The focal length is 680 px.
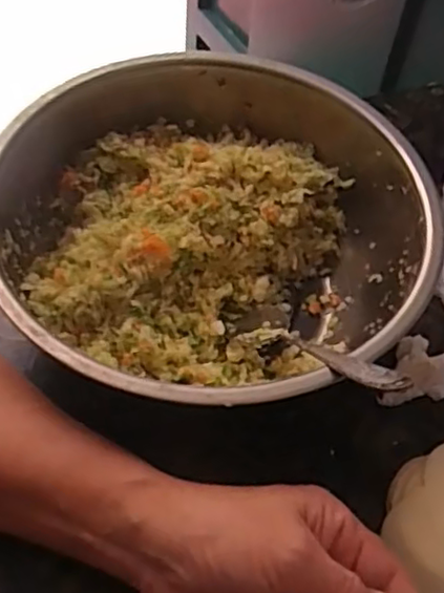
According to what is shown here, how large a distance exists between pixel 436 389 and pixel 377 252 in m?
0.09

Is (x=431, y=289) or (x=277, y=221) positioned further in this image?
(x=277, y=221)

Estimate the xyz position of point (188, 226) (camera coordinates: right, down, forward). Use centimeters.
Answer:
(-2.0, -4.2, 40.9)

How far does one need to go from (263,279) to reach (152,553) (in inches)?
7.63

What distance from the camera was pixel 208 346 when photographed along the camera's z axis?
40.4 centimetres

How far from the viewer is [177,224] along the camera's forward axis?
1.344 feet

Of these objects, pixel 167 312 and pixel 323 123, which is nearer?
pixel 167 312

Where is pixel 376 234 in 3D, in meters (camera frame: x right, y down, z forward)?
(0.097, -0.039, 0.432)

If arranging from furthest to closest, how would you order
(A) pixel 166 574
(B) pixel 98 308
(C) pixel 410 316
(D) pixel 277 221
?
(D) pixel 277 221 > (B) pixel 98 308 > (C) pixel 410 316 > (A) pixel 166 574

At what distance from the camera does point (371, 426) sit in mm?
388

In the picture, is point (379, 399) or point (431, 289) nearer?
point (431, 289)

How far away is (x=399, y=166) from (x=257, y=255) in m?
0.10

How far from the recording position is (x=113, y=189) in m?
0.43

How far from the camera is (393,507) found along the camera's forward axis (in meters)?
0.35

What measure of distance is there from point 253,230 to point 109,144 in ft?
0.35

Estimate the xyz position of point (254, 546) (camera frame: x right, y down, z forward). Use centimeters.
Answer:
(1.3, 10.1, 27.2)

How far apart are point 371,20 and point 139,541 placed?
0.76 meters

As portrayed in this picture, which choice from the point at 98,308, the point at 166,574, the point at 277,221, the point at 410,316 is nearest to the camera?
the point at 166,574

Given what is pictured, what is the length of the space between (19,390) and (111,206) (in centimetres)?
14.1

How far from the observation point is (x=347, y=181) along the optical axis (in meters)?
0.45

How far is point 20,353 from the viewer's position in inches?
16.08

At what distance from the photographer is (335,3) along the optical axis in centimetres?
89.5

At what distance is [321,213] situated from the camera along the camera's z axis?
450mm
